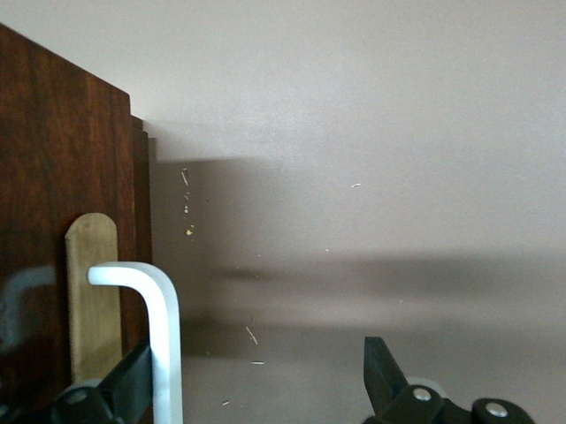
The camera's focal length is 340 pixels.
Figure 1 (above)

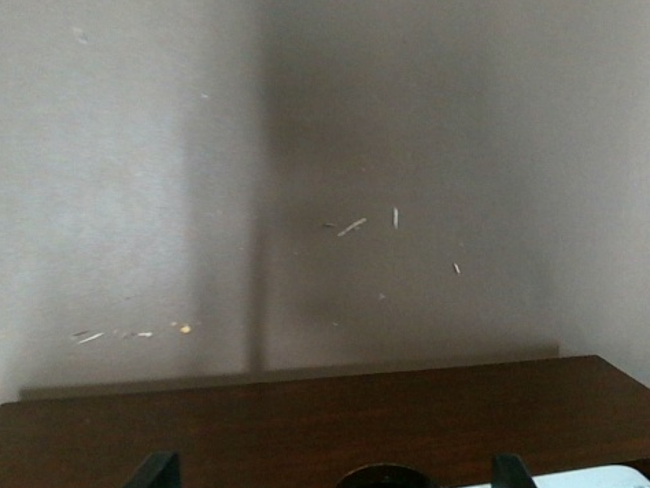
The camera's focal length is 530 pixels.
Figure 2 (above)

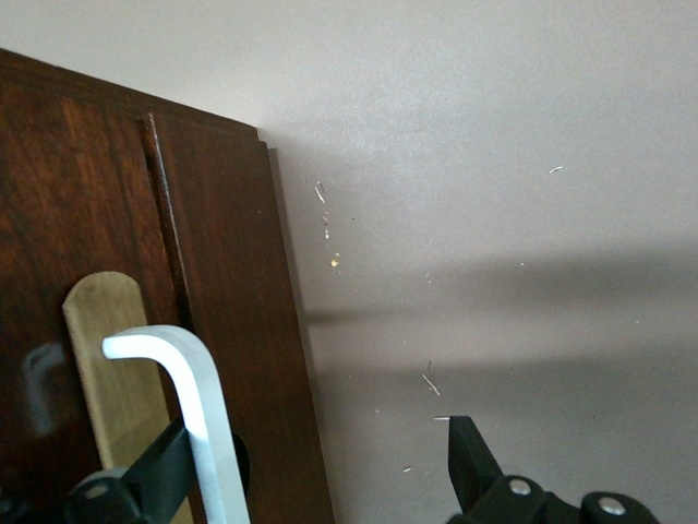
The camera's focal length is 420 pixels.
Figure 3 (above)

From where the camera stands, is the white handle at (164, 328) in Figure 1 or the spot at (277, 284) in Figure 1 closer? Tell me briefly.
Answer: Going with the white handle at (164, 328) in Figure 1.
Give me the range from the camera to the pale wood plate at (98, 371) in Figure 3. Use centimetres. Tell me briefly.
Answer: Roughly 13.4 centimetres.
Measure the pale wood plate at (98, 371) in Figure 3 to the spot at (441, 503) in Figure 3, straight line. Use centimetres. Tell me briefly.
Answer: Somewhere around 24.1 centimetres.
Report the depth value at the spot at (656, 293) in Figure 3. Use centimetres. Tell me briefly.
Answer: I'd say 22.7 centimetres.
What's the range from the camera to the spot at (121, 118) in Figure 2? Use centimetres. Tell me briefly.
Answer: Around 25.4 centimetres.
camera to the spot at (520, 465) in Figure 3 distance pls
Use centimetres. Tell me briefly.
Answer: It's 26.4 centimetres away.
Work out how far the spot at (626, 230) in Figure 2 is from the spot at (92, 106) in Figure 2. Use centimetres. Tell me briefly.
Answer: My estimate is 29.7 centimetres.
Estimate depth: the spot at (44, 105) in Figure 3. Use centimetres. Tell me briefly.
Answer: About 13.3 centimetres from the camera.
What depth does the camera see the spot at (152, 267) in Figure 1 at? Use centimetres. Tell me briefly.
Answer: About 15.0 centimetres.
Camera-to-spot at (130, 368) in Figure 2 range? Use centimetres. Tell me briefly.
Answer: About 27.6 centimetres from the camera.
